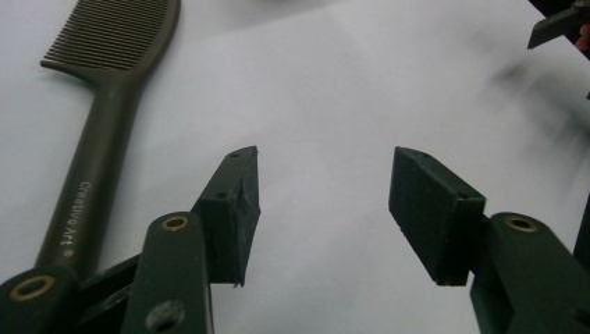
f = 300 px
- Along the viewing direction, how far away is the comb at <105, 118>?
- 0.135 metres.
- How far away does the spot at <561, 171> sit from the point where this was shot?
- 0.298 metres.
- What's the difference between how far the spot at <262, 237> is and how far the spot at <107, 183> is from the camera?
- 0.033 metres.
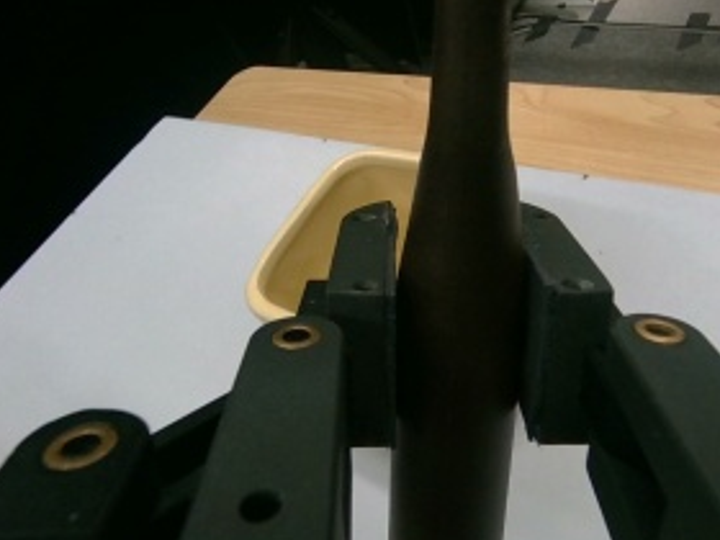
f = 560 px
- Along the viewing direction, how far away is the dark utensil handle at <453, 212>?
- 0.080 metres.
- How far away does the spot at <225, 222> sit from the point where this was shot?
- 0.415 metres.
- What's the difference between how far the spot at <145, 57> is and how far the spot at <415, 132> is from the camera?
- 0.662 metres.
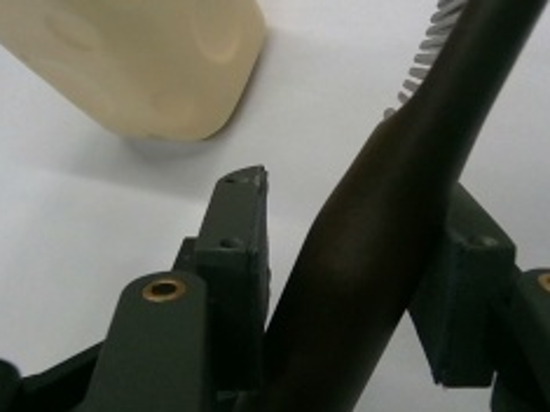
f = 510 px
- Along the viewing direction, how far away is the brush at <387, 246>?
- 0.082 metres.
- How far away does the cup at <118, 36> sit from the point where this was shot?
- 0.187 metres.
